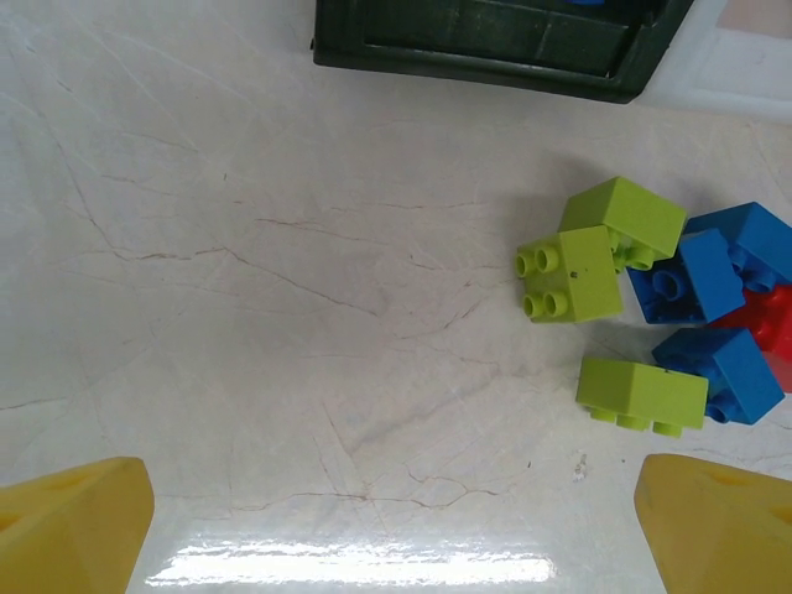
To avoid crossing, the arm entering from the image's left edge should take which object, the lime green plastic brick at (567, 271) or the blue lego at (694, 287)?
the lime green plastic brick

Mirror the photo across its vertical centre line. From the lime green plastic brick at (567, 271), which way is the blue lego at (694, 287) now, right or left?
left

